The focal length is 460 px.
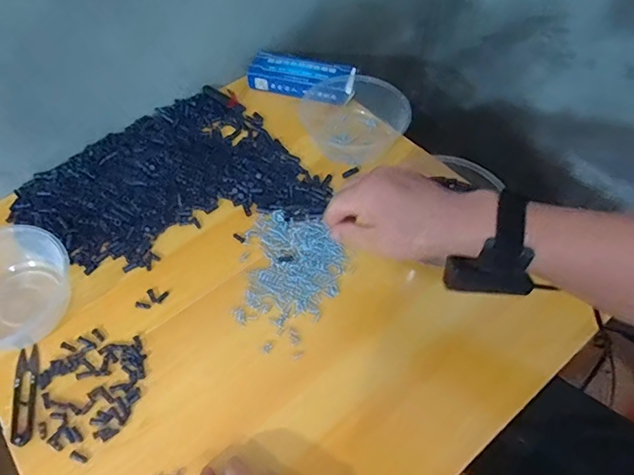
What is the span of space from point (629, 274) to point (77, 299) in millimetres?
522

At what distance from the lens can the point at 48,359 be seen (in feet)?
1.522

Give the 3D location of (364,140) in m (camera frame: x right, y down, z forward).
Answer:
(0.064, -0.134, 0.638)

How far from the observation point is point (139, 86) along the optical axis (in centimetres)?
62.1

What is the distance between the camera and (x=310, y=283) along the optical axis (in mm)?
521

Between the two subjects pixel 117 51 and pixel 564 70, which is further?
pixel 564 70

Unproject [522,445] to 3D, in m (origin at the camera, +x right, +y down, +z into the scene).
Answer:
(0.194, 0.198, 0.454)

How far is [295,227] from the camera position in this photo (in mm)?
562

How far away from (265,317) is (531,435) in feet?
0.924

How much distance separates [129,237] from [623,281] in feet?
1.610

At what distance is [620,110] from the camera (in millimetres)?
788

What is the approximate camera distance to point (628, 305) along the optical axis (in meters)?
0.357

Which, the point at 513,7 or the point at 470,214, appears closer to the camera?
the point at 470,214

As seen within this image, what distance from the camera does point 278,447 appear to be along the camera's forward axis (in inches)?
16.81

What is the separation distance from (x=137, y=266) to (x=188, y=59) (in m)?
0.323

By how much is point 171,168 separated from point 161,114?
13.5 cm

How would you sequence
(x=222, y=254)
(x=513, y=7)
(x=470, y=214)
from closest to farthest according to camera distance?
(x=470, y=214), (x=222, y=254), (x=513, y=7)

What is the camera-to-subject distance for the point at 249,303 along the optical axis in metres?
0.507

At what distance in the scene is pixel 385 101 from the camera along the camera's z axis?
65.4 centimetres

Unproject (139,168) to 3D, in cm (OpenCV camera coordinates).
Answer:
(-22.8, -8.9, 57.0)

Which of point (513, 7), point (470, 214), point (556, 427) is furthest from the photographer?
point (513, 7)

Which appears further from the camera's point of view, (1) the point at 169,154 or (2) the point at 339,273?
(1) the point at 169,154

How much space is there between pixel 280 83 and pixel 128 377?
466 millimetres
